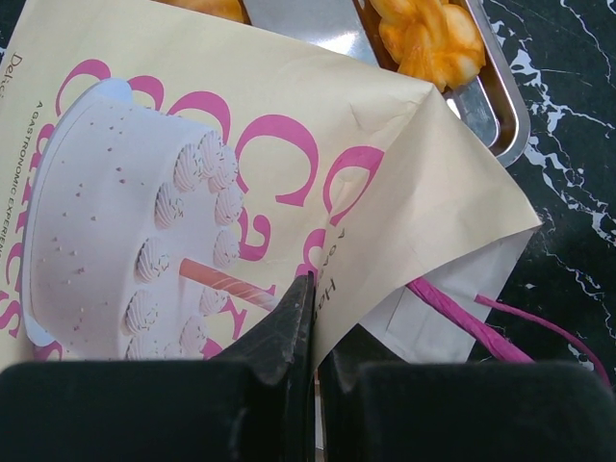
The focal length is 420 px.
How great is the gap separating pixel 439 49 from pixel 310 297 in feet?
0.833

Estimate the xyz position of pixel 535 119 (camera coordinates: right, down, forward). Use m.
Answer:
(0.177, -0.087, 0.317)

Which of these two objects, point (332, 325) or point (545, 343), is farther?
point (545, 343)

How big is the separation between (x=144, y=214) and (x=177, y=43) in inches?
2.94

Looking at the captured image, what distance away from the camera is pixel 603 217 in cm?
31.0

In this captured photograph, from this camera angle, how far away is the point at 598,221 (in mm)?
310

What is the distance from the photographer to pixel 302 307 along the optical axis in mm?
111

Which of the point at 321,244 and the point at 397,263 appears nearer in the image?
the point at 397,263

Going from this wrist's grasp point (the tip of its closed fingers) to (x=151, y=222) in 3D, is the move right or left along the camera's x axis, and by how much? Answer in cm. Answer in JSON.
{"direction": "left", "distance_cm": 5.9}

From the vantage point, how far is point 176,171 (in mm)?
155

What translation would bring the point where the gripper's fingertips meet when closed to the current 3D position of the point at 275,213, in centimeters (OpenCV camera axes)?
(-1.4, -2.7, 0.2)

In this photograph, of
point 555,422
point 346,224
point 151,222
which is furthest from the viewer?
point 151,222

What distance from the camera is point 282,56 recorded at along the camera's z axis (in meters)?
0.158

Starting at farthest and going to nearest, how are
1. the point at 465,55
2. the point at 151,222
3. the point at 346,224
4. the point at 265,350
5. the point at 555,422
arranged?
the point at 465,55 > the point at 151,222 > the point at 346,224 > the point at 265,350 > the point at 555,422

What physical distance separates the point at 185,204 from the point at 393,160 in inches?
3.09

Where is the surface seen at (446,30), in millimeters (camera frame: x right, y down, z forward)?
(100, -145, 298)

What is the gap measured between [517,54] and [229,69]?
10.37 inches

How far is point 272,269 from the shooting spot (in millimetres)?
149

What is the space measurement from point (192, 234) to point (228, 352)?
0.077m

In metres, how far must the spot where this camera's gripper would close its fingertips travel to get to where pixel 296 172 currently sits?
0.041

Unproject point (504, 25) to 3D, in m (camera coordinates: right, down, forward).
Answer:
(0.156, -0.163, 0.324)

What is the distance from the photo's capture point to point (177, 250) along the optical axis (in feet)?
0.500

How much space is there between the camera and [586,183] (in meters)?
0.312

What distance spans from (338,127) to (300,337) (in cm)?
7.9

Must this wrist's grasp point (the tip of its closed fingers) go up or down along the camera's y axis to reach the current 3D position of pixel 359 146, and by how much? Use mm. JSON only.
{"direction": "up", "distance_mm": 48}

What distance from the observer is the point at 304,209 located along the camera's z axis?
14.8 centimetres
